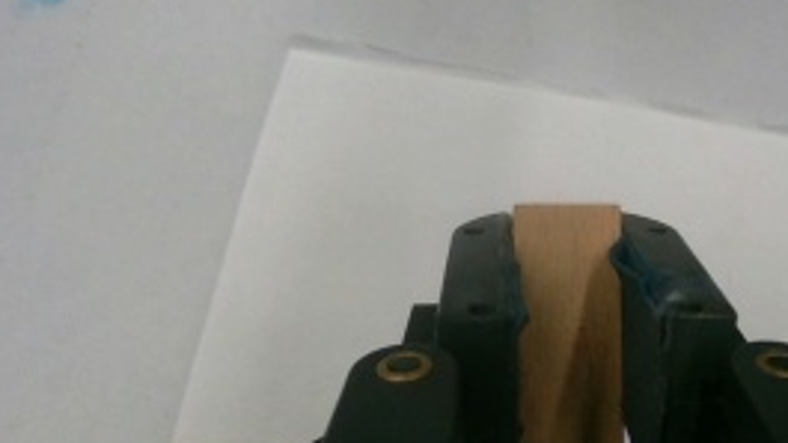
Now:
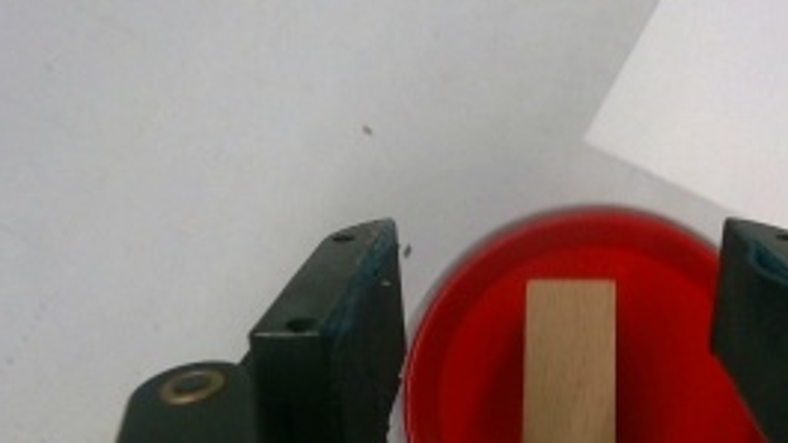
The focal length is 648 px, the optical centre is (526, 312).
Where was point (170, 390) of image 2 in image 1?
on the gripper
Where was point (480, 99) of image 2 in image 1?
[53, 439]
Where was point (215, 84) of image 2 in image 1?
out of view
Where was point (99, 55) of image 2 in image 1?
out of view
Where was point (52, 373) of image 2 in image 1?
out of view
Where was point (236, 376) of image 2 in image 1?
on the gripper
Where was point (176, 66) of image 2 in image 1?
out of view
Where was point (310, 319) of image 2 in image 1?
on the gripper
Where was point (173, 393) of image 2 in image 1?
on the gripper
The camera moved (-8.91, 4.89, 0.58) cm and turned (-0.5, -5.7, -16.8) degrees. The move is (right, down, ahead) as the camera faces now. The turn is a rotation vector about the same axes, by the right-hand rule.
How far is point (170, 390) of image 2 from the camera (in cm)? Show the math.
In image 1: it moves with the camera, so can't triangulate
Estimated depth ~ 7.2 cm
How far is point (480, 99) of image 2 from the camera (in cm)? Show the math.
In image 1: (53, 439)
Lens distortion: small
Corrected for the turn = (53, 439) rotated by (0.5, 5.7, 16.8) degrees = (131, 301)
Parallax in x = 131 - 480 = -349 px
Pixels from centre = 131 - 526 = -395 px
Depth = (focal length * move right - pixels from centre * move ahead) / parallax = (648 * (-8.91) - (-395) * 0.58) / (-349) = (-5773.68 - (-229.1)) / (-349) = -5544.58 / (-349) = 15.9 cm
